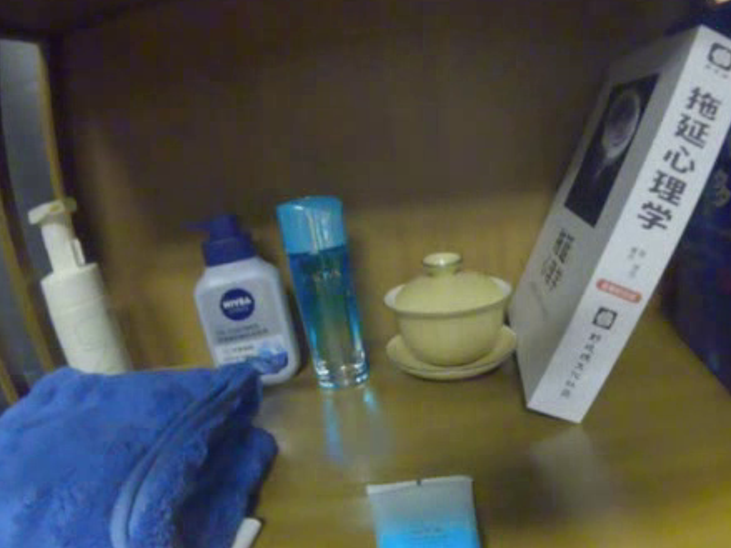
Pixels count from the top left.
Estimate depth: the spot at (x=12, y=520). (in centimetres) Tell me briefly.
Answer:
Depth: 16.4cm.
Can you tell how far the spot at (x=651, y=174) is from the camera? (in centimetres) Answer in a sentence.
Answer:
It's 22.5cm away.
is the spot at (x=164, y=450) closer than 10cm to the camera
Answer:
no
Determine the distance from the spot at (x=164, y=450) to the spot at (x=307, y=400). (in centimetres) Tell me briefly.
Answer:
Somewhere around 16.0cm.
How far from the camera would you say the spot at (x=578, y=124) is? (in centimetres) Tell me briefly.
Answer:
38.7cm.
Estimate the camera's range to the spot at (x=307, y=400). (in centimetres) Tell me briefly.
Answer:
Roughly 34.6cm from the viewpoint.
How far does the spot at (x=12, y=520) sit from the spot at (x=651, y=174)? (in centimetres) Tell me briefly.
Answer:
32.5cm
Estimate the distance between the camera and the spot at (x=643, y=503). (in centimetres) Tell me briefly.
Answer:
Close to 19.2cm.
